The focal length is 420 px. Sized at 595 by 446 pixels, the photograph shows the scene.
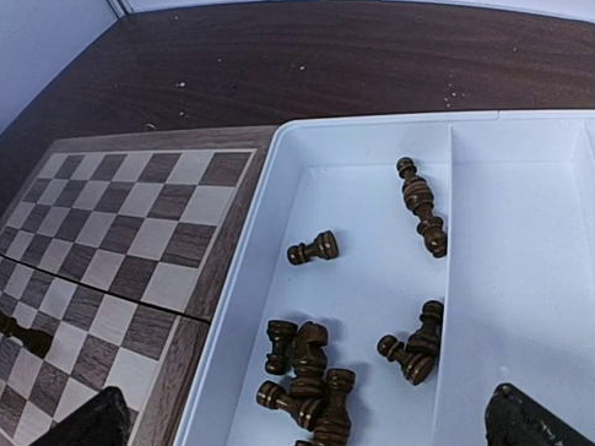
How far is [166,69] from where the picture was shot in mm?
454

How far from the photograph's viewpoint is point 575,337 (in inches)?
6.41

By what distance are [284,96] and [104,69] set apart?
344 mm

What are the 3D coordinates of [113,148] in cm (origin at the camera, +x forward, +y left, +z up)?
(34.1, 16.3, 6.4)

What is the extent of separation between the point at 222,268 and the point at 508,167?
0.177m

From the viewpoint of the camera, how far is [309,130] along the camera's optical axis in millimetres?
253

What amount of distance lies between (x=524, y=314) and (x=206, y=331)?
0.522 feet

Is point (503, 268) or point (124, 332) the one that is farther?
point (124, 332)

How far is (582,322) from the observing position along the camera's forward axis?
0.541 feet

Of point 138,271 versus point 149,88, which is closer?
point 138,271

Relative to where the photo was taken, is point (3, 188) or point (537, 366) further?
point (3, 188)

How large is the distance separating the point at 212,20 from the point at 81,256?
1.215ft

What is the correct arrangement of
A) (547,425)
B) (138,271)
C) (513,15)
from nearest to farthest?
(547,425), (138,271), (513,15)

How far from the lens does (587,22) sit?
0.285 meters

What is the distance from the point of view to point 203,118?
1.195 ft

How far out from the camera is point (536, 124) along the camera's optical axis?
0.203m

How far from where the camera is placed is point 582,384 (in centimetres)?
15.0

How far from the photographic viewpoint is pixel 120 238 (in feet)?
0.882

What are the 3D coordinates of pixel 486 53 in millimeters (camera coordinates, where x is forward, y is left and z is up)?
(300, -157, 139)

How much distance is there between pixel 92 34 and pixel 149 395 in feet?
2.365

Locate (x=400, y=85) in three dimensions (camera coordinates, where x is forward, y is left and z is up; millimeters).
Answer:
(307, -81, 107)

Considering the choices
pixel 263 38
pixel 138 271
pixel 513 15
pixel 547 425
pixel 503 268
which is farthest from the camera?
pixel 263 38
